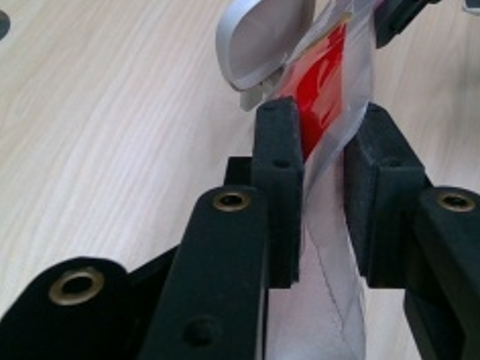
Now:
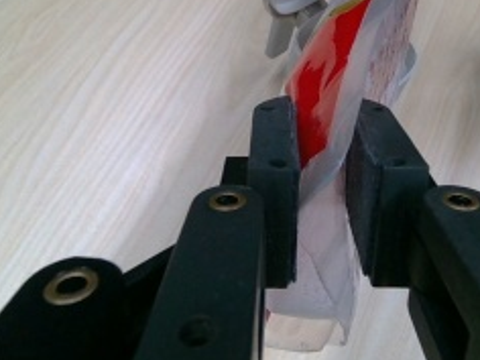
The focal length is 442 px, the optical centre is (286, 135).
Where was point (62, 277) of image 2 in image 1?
on the gripper
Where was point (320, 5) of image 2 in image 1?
[283, 68]
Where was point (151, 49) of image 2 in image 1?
[132, 111]
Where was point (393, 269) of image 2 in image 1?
on the gripper
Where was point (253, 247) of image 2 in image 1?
on the gripper
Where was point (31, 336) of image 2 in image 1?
on the gripper
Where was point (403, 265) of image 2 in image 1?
on the gripper
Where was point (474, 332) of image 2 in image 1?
on the gripper
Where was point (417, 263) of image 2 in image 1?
on the gripper
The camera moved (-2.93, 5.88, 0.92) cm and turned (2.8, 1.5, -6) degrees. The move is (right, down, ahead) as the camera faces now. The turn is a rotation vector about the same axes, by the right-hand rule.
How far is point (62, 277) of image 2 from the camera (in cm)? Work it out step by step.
In image 1: it moves with the camera, so can't triangulate
Depth ≈ 6.1 cm
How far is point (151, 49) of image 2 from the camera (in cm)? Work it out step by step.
In image 1: (132, 111)
Lens distortion: small
With the camera's turn undone = (132, 111) rotated by (-2.8, -1.5, 6) degrees = (122, 116)
Shift in y = 116 - 49 = 67 px
Pixels from centre = 116 - 135 = -19 px
Depth = (focal length * move down - pixels from centre * move ahead) / shift = (442 * 5.88 - (-19) * 0.92) / 67 = (2598.96 - (-17.48)) / 67 = 2616.44 / 67 = 39.1 cm
